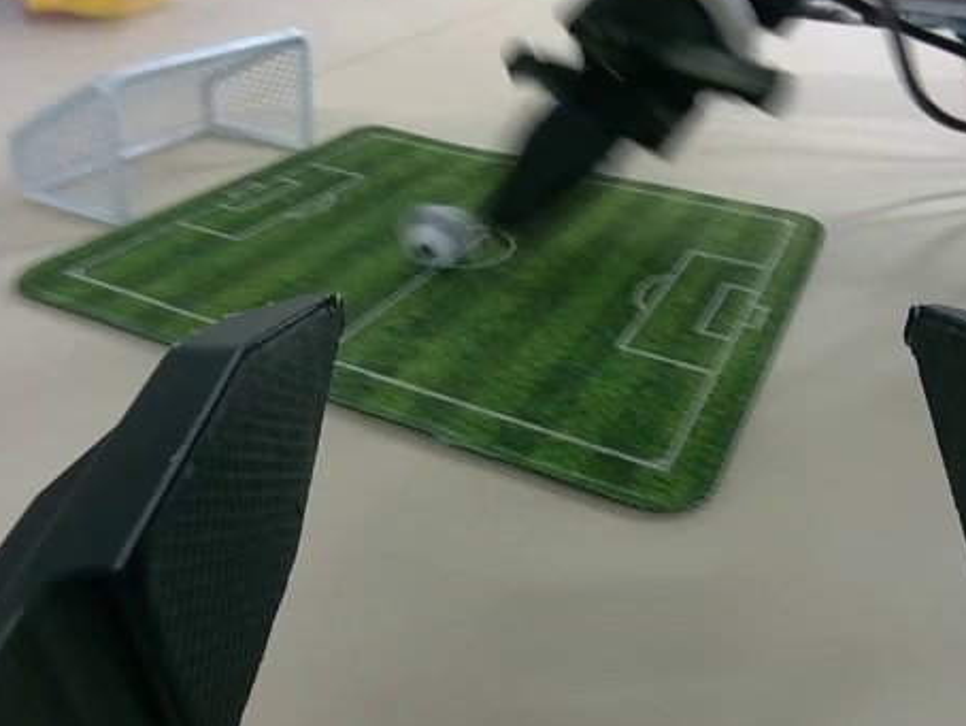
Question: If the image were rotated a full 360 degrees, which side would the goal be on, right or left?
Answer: left

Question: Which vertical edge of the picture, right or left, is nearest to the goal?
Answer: left

